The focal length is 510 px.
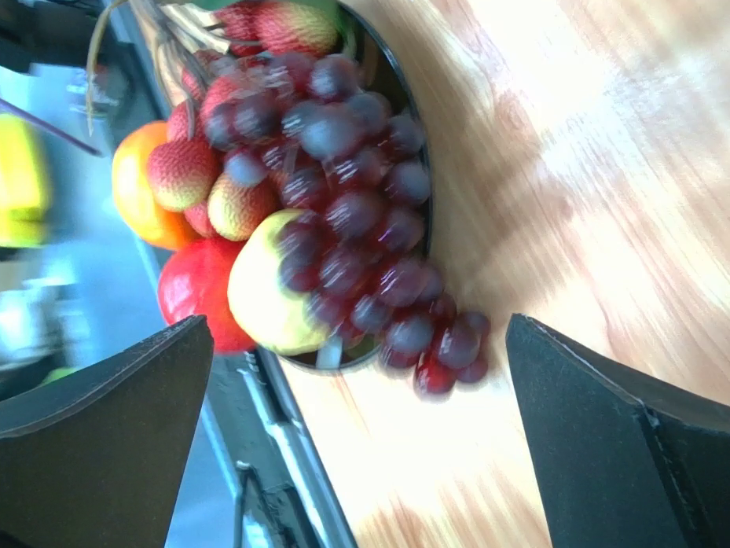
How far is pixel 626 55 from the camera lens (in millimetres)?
197

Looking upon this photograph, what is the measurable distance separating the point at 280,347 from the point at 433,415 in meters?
0.10

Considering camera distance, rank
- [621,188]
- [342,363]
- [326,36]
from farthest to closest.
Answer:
[342,363] → [326,36] → [621,188]

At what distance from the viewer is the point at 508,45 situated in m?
0.23

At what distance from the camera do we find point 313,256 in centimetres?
21.8

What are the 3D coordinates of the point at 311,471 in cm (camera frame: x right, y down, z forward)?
(-4.3, 15.8, 40.6)

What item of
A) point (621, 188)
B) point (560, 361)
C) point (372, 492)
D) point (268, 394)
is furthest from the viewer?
point (268, 394)

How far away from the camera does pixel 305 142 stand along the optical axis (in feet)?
0.70

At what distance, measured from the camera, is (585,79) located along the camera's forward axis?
20.8 centimetres

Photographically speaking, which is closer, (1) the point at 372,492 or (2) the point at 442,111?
(2) the point at 442,111

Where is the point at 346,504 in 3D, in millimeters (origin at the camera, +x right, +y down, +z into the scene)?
(-14, 169, 372)

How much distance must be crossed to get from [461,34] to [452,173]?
0.219 ft

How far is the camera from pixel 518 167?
235mm

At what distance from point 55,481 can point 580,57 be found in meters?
0.23

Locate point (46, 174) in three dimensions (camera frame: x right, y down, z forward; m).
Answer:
(-0.484, -0.151, 0.757)

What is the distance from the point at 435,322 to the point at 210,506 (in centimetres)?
41.6

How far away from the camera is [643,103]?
19.5cm

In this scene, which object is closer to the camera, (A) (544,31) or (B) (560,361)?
(B) (560,361)

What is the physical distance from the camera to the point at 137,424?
102mm

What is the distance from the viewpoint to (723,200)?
18.2 cm

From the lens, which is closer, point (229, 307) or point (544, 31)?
point (544, 31)

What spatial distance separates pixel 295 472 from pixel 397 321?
0.767 ft

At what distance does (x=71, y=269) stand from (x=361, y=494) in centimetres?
60.3
